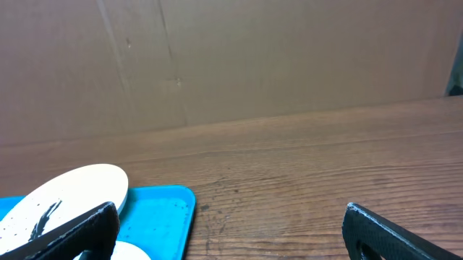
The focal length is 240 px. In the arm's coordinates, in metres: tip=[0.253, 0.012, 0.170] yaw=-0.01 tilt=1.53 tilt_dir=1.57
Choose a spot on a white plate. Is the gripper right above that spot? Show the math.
White plate: pixel (66, 196)
Where the gripper would land: below the image
Error right in the image ~ -0.309 m
Error up in the image ~ 0.233 m
Image right, in the arm's axes = (cos(yaw), sin(yaw)) = (cos(-0.01), sin(-0.01)) = (1.000, -0.010)
Image up, in the arm's axes = (-sin(yaw), cos(yaw)) = (0.010, 1.000)
Move = error right * image right + error up * image up = -0.309 * (1.000, -0.010) + 0.233 * (0.010, 1.000) = (-0.307, 0.236) m
New position = tip + move = (0.253, 0.012) + (-0.307, 0.236) = (-0.054, 0.248) m
Length of the move = sqrt((-0.307)**2 + 0.236**2) = 0.387 m
Lined up (within 0.02 m)? 0.387 >= 0.02, so no
